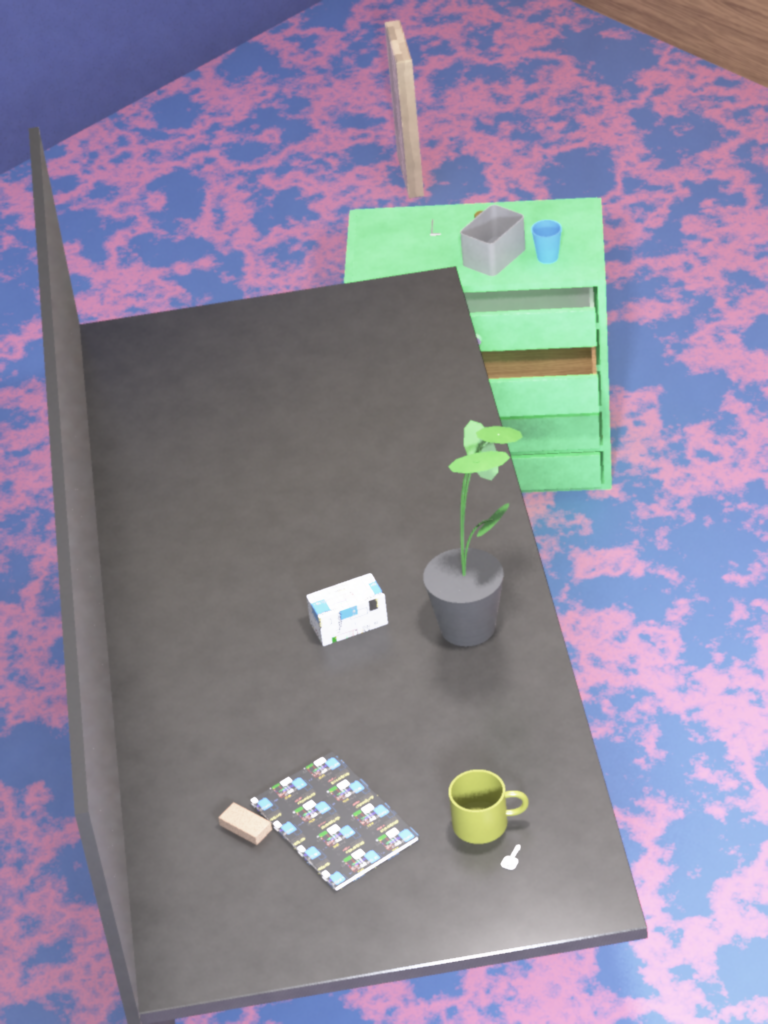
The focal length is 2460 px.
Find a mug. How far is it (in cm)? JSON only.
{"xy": [481, 806], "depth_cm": 405.3}
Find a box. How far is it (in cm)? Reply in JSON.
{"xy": [347, 609], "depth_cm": 433.8}
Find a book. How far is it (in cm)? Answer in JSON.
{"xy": [335, 821], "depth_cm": 404.6}
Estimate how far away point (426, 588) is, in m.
4.28
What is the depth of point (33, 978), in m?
4.73
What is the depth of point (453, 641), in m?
4.34
